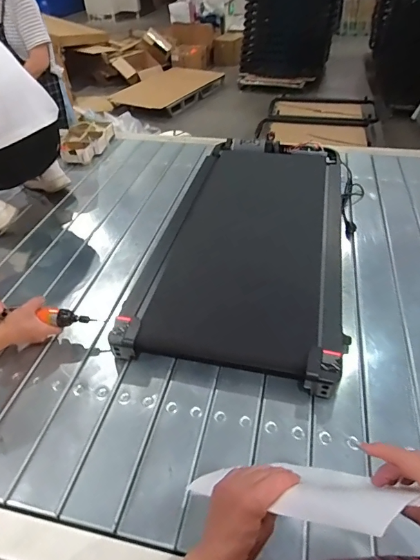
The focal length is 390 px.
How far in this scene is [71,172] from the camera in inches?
65.02

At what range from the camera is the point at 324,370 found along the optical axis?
75.2cm

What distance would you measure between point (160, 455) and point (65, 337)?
0.387m

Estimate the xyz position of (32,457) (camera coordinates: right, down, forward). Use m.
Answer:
(-0.331, 0.330, 0.718)

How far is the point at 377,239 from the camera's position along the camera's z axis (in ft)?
3.951

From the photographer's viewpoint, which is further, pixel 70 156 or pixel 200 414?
pixel 70 156

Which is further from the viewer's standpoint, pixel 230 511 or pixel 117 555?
pixel 117 555

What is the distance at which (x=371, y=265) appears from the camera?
3.545ft

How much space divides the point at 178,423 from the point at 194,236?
60.9 cm

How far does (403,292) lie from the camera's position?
994 mm

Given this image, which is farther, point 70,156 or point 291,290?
point 70,156

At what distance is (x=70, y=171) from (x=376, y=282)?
4.321 feet

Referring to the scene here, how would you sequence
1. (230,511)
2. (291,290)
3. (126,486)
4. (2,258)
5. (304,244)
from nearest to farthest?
(230,511) < (126,486) < (291,290) < (304,244) < (2,258)

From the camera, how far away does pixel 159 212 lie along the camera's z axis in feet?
4.335

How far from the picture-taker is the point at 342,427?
0.757m

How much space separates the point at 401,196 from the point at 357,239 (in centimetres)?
33.2

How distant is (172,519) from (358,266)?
30.79 inches

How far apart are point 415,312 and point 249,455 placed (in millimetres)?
557

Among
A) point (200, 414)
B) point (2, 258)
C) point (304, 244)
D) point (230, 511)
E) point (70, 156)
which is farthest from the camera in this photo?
point (70, 156)

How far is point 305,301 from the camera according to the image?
941 mm

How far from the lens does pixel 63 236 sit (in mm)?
1241

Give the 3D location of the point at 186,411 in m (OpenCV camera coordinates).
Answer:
(-0.048, 0.263, 0.777)

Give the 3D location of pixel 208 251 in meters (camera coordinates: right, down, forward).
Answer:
(-0.005, -0.087, 1.176)
